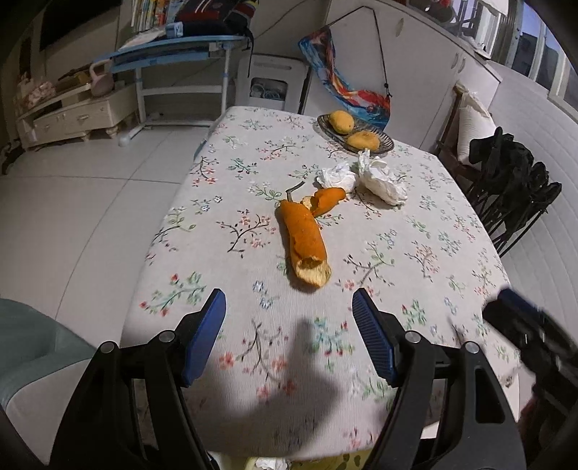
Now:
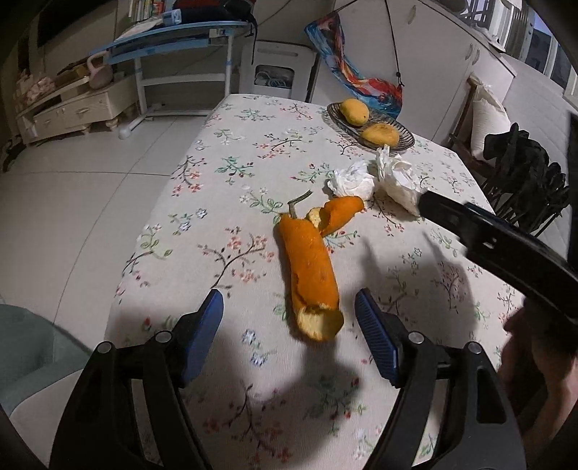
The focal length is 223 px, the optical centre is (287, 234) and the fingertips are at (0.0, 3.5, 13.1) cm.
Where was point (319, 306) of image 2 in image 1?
[312, 258]
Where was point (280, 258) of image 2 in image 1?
[280, 231]
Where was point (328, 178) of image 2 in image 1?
[317, 175]
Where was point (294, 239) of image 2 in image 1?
[291, 215]
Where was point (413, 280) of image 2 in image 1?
[389, 253]
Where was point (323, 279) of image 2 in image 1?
[314, 241]
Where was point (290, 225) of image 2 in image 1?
[288, 206]
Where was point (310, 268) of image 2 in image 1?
[304, 233]
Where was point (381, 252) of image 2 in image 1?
[361, 231]
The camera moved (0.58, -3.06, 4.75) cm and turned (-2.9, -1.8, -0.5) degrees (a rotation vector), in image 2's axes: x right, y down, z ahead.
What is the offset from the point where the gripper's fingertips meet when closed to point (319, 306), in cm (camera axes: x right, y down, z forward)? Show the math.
Same point in image 1: (312, 258)
Lens distortion: small
With the camera's turn undone = (312, 258) rotated by (2.9, 1.8, 0.5) degrees = (319, 247)
Parallax in y = 247 − 306 = -59 px
Pixels from centre = 247 − 234 = 13 px
Depth = (focal length × move down − pixels from centre × move ahead) ÷ parallax = (223 × (-3.06) − 13 × 4.75) ÷ (-59) = (-682.38 − 61.75) ÷ (-59) = -744.13 ÷ (-59) = 12.6 cm
Right of the camera ≈ 1.9 cm
Down from the camera ≈ 4.2 cm
From the fingertips = (right, down, depth) − fingertips = (1.9, 4.2, 12.6) − (0.0, 3.5, 13.1) = (1.9, 0.7, -0.5) cm
Between the fingers? yes
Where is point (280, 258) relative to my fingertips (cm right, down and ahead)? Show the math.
Same point in image 1: (280, 231)
Lens distortion: small
With the camera's turn undone = (280, 231) rotated by (2.9, 1.8, 0.5) degrees = (287, 220)
Parallax in y = 220 − 258 = -38 px
Pixels from centre = 220 − 234 = -14 px
Depth = (focal length × move down − pixels from centre × move ahead) ÷ parallax = (223 × (-3.06) − (-14) × 4.75) ÷ (-38) = (-682.38 − (-66.5)) ÷ (-38) = -615.88 ÷ (-38) = 16.2 cm
Right of the camera = (x − centre x) × depth ÷ focal length = (280 − 287) × 16.2 ÷ 223 = -0.5 cm
Down from the camera = (y − centre y) × depth ÷ focal length = (258 − 234) × 16.2 ÷ 223 = 1.7 cm
From the fingertips = (right, down, depth) − fingertips = (-0.5, 1.7, 16.2) − (0.0, 3.5, 13.1) = (-0.5, -1.8, 3.1) cm
Between the fingers? no
